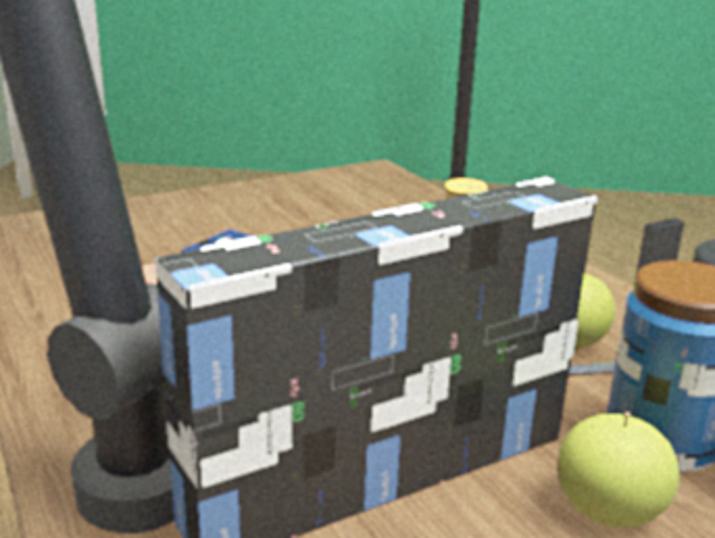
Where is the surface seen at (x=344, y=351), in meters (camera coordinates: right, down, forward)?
(-0.008, 0.050, 0.508)

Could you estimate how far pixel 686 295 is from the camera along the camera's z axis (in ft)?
1.923

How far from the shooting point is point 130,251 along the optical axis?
1.635ft

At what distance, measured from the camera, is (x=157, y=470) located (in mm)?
547

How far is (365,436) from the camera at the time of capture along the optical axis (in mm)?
544

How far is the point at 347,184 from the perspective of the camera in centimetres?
121.0

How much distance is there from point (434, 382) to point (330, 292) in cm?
11.7

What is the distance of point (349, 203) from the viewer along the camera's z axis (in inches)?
44.80

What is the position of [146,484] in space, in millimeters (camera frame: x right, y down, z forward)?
(-137, 140, 532)

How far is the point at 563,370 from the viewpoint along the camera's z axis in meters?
0.629

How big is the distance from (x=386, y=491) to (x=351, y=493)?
0.030m

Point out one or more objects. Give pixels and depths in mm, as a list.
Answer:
- box (365,359): 520 mm
- jar (682,355): 586 mm

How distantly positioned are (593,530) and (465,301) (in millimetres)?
175

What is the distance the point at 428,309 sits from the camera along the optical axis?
0.533 metres
